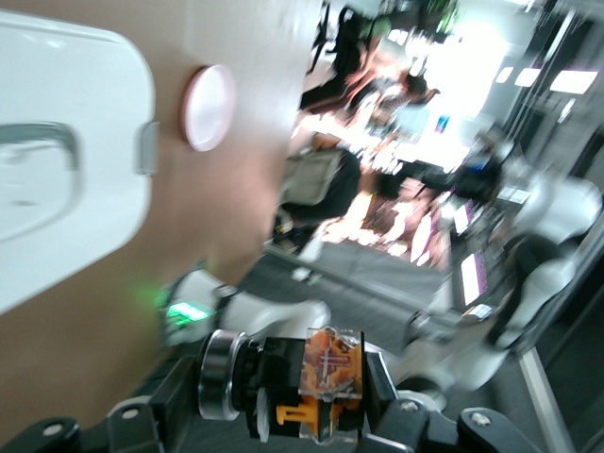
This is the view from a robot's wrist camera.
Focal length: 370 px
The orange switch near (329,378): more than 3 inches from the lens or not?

yes

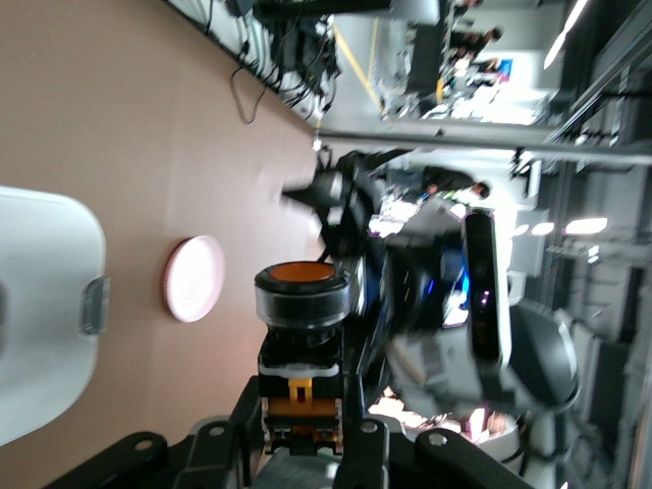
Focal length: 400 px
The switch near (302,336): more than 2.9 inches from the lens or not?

yes

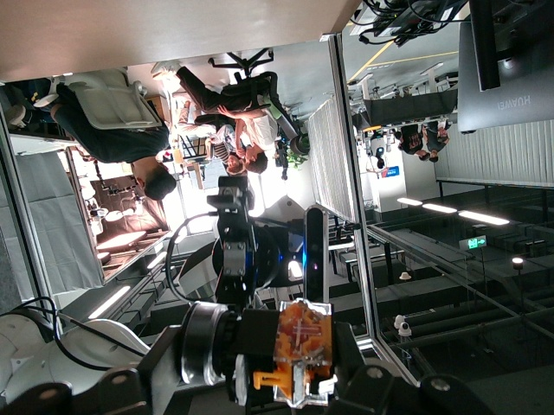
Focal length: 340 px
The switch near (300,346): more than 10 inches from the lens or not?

no

